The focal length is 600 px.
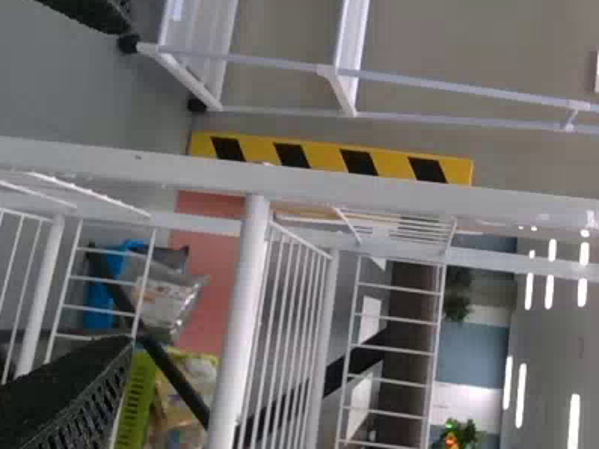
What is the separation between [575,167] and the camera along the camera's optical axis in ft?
4.763

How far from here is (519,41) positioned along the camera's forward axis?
60.73 inches

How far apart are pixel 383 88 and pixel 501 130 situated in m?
0.343

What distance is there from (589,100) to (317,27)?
2.572 ft

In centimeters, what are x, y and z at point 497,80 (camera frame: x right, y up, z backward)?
(53.6, 39.1, -153.8)

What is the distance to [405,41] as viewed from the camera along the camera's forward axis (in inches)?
63.84

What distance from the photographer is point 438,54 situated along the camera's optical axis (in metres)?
1.592

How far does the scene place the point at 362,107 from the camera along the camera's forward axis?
1.611 metres

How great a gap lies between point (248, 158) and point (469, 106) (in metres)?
0.626

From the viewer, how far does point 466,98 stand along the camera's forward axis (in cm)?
154.7

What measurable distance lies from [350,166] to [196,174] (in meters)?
1.313

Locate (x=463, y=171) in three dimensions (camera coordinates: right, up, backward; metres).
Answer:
(0.433, 0.141, -1.517)

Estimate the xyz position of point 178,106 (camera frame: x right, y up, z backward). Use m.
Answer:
(-0.362, 0.363, -1.837)

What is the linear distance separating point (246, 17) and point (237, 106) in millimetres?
291

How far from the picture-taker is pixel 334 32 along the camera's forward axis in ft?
5.535

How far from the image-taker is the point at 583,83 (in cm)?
148.0

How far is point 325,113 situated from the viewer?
159.3 cm
